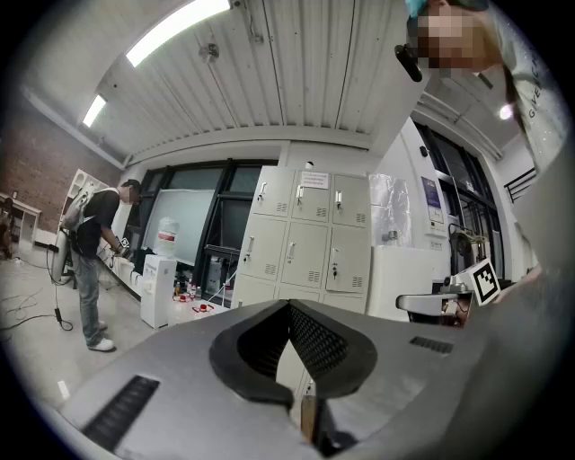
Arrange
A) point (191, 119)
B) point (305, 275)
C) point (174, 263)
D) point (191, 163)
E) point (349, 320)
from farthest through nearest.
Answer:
1. point (191, 163)
2. point (191, 119)
3. point (174, 263)
4. point (305, 275)
5. point (349, 320)

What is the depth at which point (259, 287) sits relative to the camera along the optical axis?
34.48 inches

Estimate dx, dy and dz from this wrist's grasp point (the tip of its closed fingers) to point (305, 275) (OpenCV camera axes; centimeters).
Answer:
(10.4, 24.4, 76.0)

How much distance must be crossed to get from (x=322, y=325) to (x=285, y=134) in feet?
7.148

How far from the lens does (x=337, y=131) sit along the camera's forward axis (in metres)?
1.613

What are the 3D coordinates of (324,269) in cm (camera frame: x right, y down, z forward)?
(24.4, 25.7, 86.7)

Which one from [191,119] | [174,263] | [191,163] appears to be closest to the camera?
[174,263]

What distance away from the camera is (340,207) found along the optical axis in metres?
0.961

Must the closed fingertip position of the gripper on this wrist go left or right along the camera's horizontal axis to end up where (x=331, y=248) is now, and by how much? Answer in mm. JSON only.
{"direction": "right", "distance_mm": 290}

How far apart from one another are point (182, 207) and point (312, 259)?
244.2cm

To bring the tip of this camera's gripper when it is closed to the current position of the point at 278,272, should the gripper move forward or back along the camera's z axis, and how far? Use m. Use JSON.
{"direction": "forward", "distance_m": 0.781}

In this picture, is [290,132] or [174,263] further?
[290,132]

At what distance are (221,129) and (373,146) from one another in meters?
2.359

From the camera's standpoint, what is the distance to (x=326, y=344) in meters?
0.065

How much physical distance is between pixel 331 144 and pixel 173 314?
2728 millimetres

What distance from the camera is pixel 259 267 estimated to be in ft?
2.991

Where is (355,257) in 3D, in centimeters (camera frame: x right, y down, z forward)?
(45.9, 18.4, 86.3)

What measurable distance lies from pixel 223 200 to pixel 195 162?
1.306m

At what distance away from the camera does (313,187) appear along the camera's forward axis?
1.023m

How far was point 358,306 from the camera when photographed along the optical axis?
77.8 centimetres

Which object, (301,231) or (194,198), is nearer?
(301,231)

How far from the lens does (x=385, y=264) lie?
76.8cm

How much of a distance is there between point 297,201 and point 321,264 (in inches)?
19.12

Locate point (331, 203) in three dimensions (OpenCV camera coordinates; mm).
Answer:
(328, -202, 976)

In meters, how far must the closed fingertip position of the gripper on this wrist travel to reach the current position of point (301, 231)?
0.842

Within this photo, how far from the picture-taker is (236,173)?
2.193 m

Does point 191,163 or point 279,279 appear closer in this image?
point 279,279
